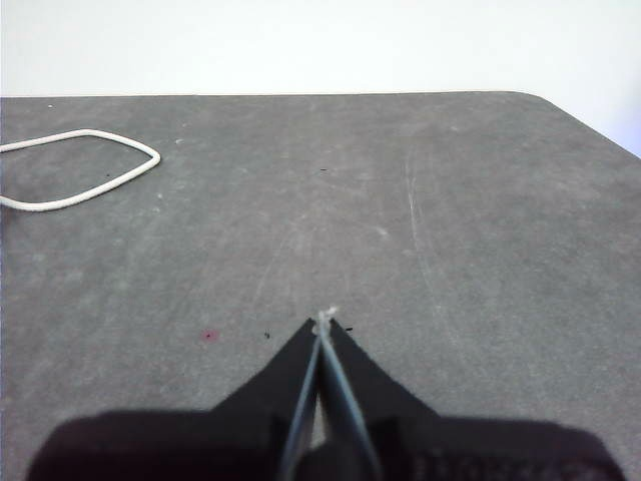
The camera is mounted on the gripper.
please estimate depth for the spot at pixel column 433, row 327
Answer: 0.297 metres.
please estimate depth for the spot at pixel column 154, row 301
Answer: 0.313 metres.
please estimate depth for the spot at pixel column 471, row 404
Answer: 0.249 metres.
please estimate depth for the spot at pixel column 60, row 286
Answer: 0.322 metres.
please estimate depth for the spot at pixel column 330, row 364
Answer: 0.104 metres.
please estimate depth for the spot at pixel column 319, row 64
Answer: 0.699 metres.
